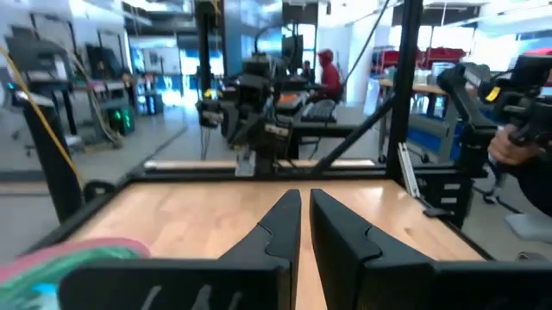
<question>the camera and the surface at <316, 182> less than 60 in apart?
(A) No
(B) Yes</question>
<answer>B</answer>
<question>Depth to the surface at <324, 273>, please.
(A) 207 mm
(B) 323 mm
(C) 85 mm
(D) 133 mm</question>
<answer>C</answer>
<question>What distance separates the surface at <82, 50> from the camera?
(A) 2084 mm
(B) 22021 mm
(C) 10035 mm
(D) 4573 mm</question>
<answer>D</answer>
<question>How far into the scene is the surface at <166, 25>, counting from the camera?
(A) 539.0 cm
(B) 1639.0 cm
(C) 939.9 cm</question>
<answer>A</answer>
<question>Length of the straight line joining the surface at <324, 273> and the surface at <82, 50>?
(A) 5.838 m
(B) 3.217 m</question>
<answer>A</answer>
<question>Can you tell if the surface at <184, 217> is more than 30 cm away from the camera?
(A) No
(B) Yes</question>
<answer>B</answer>
